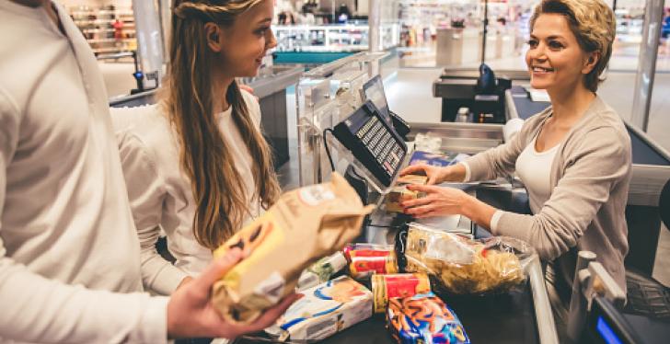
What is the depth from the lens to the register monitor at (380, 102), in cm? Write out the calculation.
Opposite edges: (369, 79), (405, 140)
Physical size across the line of sight ≈ 29.0 cm
Apparent size = √((405 - 369)² + (140 - 79)²) = 71 px
Focal length ≈ 510 px
Depth = focal length × physical size / apparent size = 510 × 29.0 / 71 = 208.3 cm
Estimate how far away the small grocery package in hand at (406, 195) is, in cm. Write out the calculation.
Opposite edges: (385, 208), (425, 194)
Physical size across the line of sight ≈ 14.3 cm
Apparent size = √((425 - 385)² + (208 - 194)²) = 42 px
Depth = focal length × physical size / apparent size = 510 × 14.3 / 42 = 173.6 cm
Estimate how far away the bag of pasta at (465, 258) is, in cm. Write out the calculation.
Opposite edges: (402, 251), (526, 275)
Physical size across the line of sight ≈ 31.3 cm
Apparent size = √((526 - 402)² + (275 - 251)²) = 126 px
Depth = focal length × physical size / apparent size = 510 × 31.3 / 126 = 126.7 cm
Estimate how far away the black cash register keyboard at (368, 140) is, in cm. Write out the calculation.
Opposite edges: (339, 122), (391, 186)
Physical size across the line of sight ≈ 27.4 cm
Apparent size = √((391 - 339)² + (186 - 122)²) = 82 px
Depth = focal length × physical size / apparent size = 510 × 27.4 / 82 = 170.4 cm
